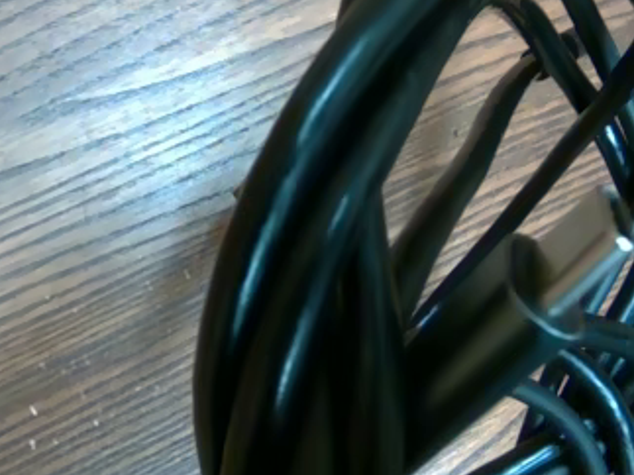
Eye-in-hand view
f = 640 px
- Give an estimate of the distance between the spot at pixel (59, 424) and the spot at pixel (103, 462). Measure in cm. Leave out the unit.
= 1.9
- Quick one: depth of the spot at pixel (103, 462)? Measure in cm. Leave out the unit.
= 20.2
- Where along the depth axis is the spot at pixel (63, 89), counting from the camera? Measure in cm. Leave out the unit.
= 20.5
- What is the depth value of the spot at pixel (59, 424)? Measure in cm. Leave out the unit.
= 19.9
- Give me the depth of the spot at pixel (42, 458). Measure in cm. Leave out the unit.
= 19.7
